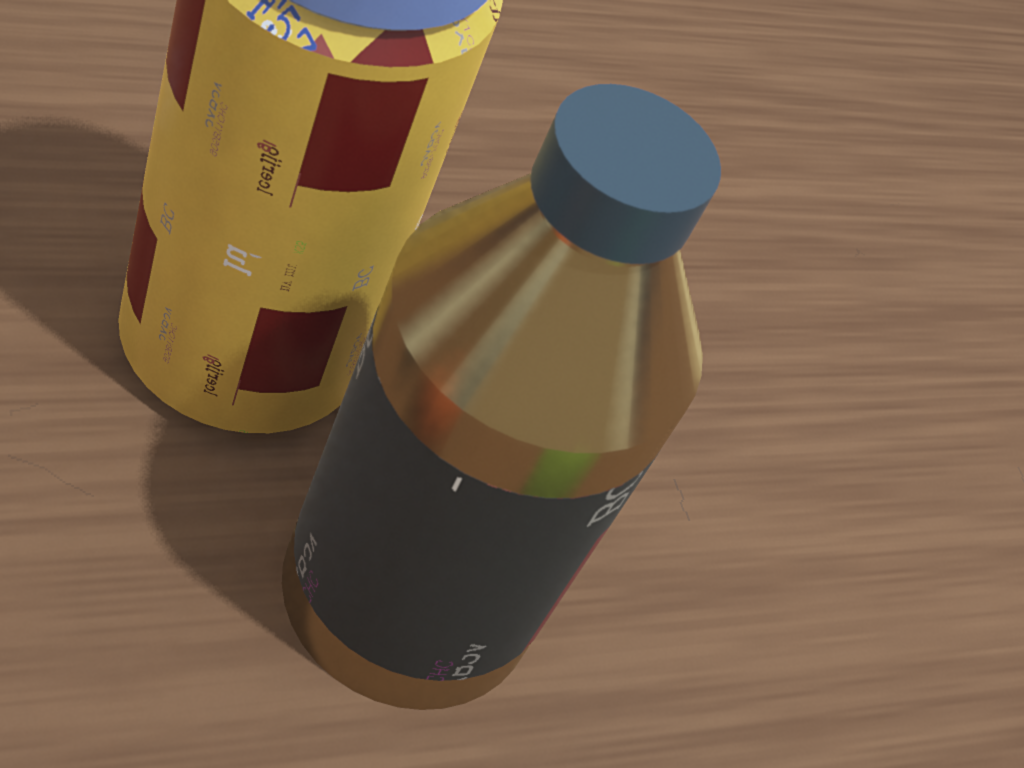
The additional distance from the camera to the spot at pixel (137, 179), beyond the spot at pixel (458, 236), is 14.6 centimeters.
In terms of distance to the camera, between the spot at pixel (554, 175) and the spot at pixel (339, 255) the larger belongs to the spot at pixel (339, 255).
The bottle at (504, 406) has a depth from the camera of 27.3 centimeters.
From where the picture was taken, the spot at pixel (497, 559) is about 30.5 centimeters away.
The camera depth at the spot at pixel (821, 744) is 38.4 centimeters.
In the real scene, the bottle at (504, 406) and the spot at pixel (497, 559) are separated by 4.4 centimeters, point to point.
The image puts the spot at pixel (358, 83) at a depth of 29.3 centimeters.
